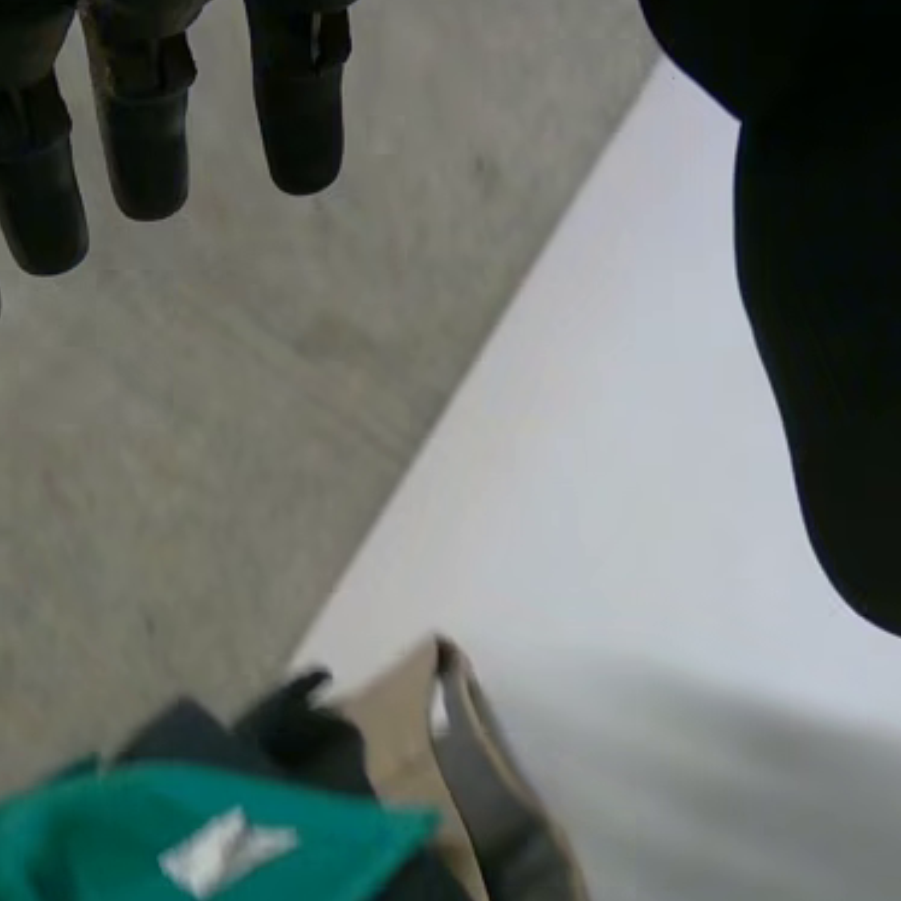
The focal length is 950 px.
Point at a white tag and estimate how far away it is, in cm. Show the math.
Location: (220, 856)
Opposite edges: (173, 880), (265, 826)
Size in the image = sqrt((265 - 173)^2 + (880 - 826)^2) = 107 px
Physical size ≈ 3.6 cm
Depth = focal length * physical size / size in the image = 950 * 3.6 / 107 = 32.0 cm
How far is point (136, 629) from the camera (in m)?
0.656
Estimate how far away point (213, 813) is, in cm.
34.3
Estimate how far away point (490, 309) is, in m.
0.722
